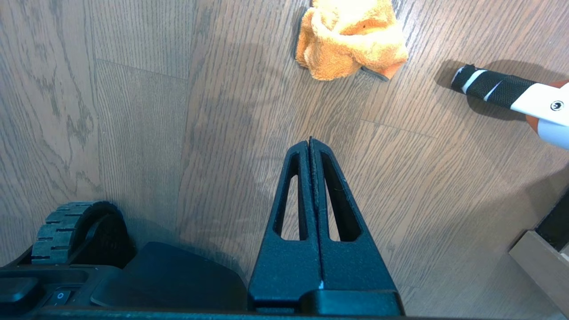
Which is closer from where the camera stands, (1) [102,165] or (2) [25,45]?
(2) [25,45]

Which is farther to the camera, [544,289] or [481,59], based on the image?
[544,289]

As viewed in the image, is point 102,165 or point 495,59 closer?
point 495,59

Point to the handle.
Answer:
(489, 86)

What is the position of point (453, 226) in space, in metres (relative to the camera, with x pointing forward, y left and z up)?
(0.500, -0.298, -0.120)

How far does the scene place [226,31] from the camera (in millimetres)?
379

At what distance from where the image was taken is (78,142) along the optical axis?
459 mm

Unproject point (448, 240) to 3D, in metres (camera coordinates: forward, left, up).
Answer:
(0.513, -0.297, -0.147)

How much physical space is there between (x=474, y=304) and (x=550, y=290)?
0.166m

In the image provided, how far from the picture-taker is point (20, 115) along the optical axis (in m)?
0.439

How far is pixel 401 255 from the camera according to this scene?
53.3 cm

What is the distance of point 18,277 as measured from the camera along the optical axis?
32.9cm

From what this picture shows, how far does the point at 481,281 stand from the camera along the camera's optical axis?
55.3 centimetres

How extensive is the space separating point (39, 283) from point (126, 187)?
192 millimetres

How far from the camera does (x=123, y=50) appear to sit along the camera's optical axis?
0.394m

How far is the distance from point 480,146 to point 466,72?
14.8 cm

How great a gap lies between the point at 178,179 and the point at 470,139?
46.5 centimetres

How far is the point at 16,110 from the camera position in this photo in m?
0.436

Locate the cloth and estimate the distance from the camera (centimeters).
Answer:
[350, 40], 30.5 centimeters

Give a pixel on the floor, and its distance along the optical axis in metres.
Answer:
[133,111], 0.433 metres
